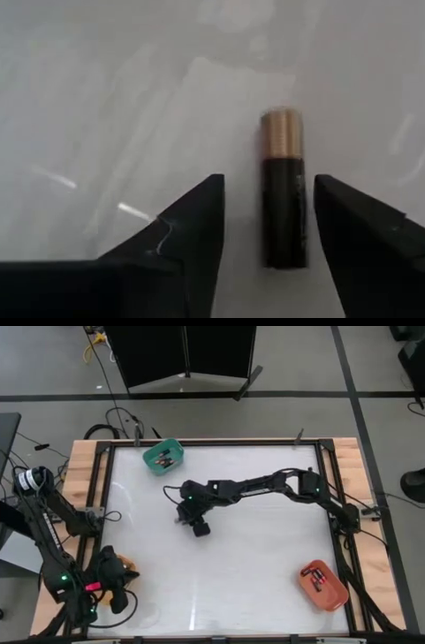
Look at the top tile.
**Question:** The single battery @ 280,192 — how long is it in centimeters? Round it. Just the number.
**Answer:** 5

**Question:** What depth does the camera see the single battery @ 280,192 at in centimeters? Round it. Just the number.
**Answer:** 11

